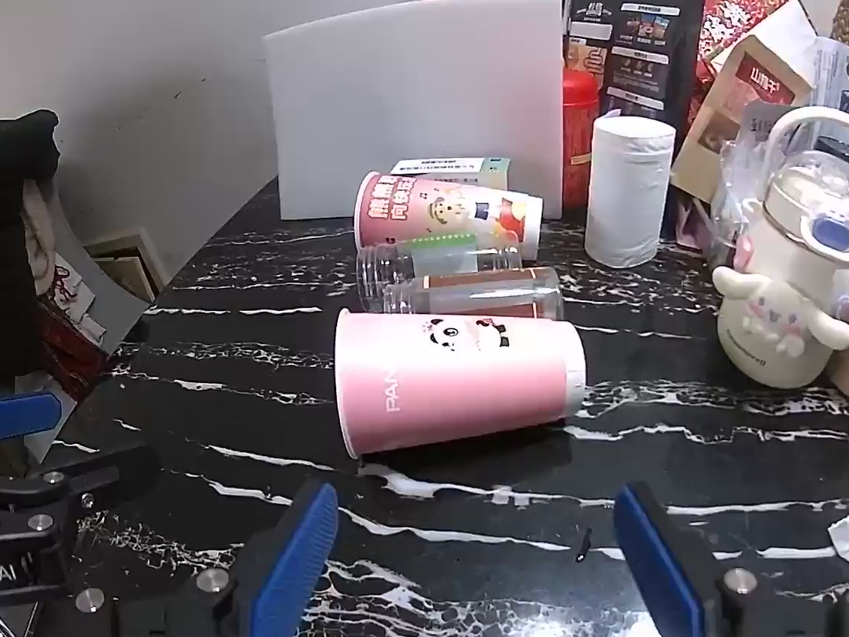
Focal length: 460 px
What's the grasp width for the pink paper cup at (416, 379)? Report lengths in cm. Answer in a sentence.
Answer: Edge to edge, the pink paper cup at (416, 379) spans 7.0 cm.
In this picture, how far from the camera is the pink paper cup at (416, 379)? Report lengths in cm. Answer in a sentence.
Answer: Relative to the camera, the pink paper cup at (416, 379) sits at a depth of 24.1 cm.
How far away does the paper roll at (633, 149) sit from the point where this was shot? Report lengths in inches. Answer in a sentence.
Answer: The z-distance from the camera to the paper roll at (633, 149) is 13.3 in.
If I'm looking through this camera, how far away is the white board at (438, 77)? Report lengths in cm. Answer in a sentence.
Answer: The white board at (438, 77) lies at roughly 41.6 cm from the camera.
